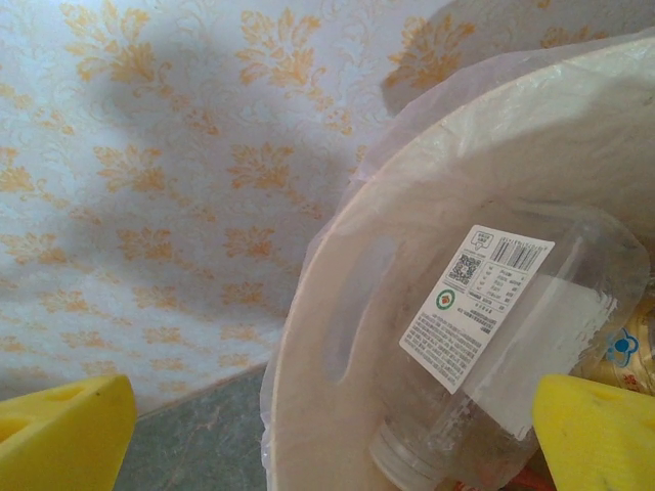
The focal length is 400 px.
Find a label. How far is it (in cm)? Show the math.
Pixel: (494, 265)
Edges: (425, 368), (514, 234)
Size in pixels = sqrt((514 - 425)^2 + (368 - 234)^2) = 161 px
Real size: about 8.5 cm
Depth = focal length * real size / size in pixels = 400 * 8.5 / 161 = 21.1 cm
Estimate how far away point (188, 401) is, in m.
0.665
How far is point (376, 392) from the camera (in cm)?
23.9
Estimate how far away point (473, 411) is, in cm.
19.3
